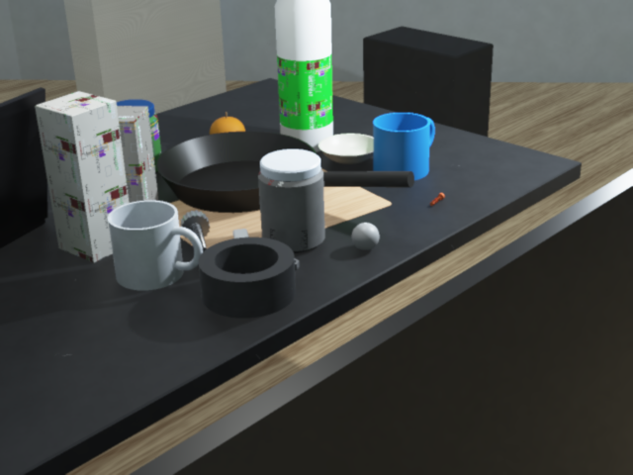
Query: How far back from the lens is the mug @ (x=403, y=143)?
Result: Roughly 1.38 metres.
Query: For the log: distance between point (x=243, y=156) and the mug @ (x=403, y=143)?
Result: Roughly 0.27 metres.
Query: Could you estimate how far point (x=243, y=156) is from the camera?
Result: Roughly 1.49 metres.
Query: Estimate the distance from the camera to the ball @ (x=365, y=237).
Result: Roughly 1.19 metres.
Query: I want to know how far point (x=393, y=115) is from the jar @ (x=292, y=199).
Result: Roughly 0.35 metres.
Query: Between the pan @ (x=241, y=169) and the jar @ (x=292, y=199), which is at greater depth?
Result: The pan.
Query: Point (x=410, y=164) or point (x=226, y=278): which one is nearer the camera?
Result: Point (x=226, y=278).
